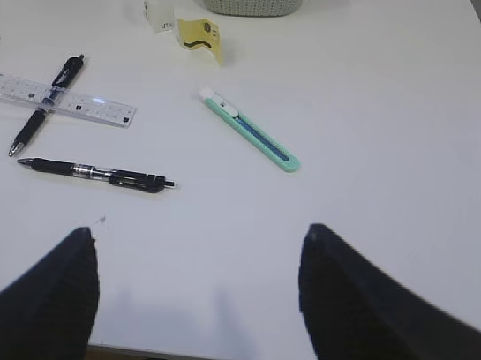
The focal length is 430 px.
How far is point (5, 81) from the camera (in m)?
0.468
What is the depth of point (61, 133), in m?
0.429
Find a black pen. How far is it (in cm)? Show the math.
Pixel: (152, 183)
Edges: (17, 161), (173, 187)
Size in the image = sqrt((173 - 17)^2 + (187 - 161)^2) = 158 px
Physical size ≈ 14.6 cm
Distance = focal length * physical size / size in the image = 430 * 14.6 / 158 = 39.7 cm
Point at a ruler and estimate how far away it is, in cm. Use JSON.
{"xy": [7, 88], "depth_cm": 45.9}
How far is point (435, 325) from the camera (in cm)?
7.2
